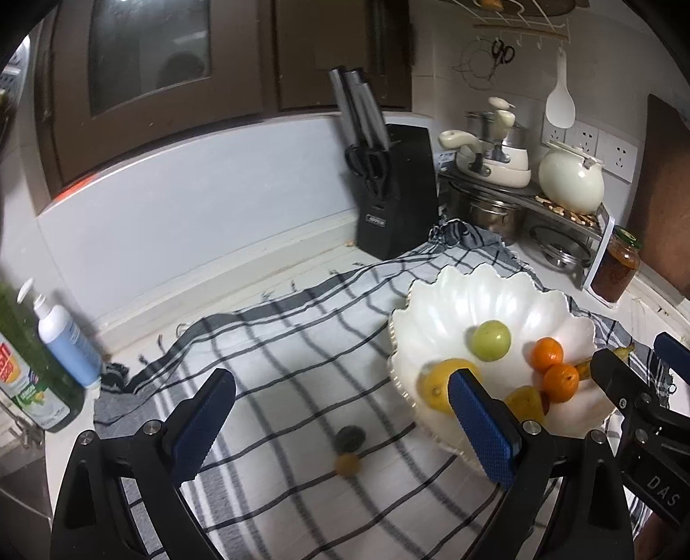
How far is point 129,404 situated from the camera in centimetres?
23.2

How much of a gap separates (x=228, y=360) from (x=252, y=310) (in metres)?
0.088

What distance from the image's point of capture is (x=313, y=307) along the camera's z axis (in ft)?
1.256

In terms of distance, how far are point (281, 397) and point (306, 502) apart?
0.120 m

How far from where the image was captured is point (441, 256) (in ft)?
1.596

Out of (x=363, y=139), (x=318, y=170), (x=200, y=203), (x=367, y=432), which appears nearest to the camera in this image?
(x=367, y=432)

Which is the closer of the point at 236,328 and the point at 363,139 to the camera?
the point at 236,328

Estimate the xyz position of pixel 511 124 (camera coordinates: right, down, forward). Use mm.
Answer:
(246, -234, 298)

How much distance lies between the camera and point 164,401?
25.2cm

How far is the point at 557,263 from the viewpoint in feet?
1.547

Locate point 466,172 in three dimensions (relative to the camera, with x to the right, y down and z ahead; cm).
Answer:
(25.7, -23.0, 50.4)

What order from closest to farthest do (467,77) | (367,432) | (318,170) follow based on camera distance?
1. (367,432)
2. (318,170)
3. (467,77)

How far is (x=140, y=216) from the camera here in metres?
0.282

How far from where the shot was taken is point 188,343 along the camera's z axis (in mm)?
316

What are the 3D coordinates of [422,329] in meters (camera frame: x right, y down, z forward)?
(0.090, 0.057, 0.304)

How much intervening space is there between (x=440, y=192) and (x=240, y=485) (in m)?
0.629

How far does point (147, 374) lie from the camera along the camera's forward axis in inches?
10.65

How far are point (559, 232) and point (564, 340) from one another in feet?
1.273

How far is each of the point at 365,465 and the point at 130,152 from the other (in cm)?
47.9

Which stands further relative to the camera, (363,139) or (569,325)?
(363,139)

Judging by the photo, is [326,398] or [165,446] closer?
[165,446]

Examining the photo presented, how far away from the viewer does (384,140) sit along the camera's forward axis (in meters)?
0.348

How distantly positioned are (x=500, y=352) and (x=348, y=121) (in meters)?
0.382
